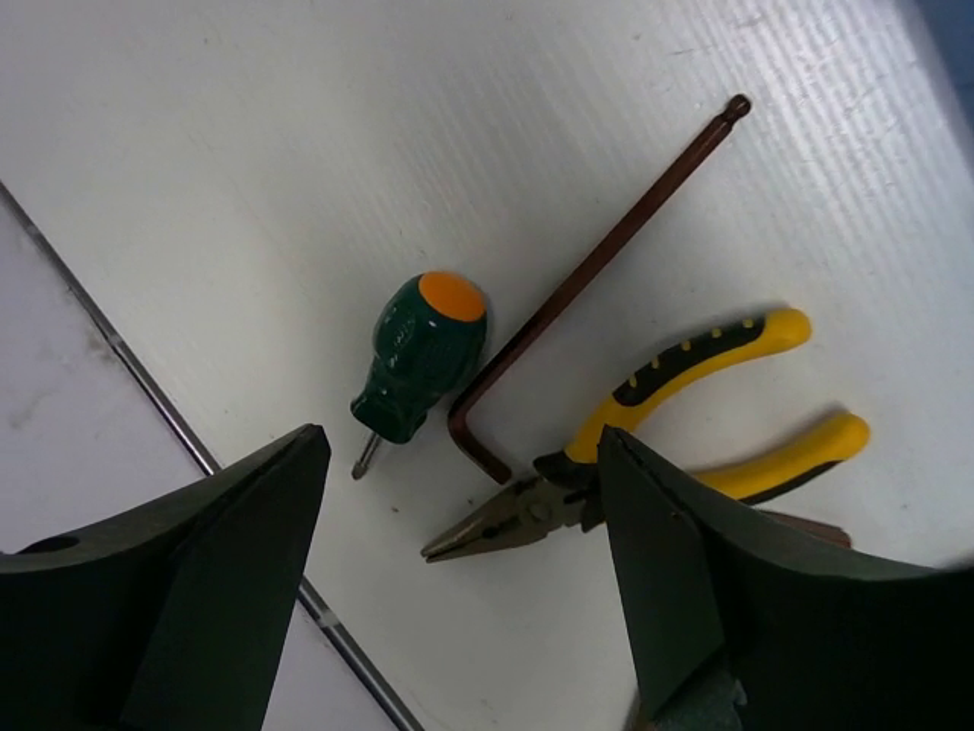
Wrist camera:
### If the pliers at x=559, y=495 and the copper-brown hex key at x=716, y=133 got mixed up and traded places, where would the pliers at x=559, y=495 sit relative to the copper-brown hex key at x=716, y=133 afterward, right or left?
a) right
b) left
a

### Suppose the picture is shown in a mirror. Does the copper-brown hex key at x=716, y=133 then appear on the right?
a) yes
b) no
b

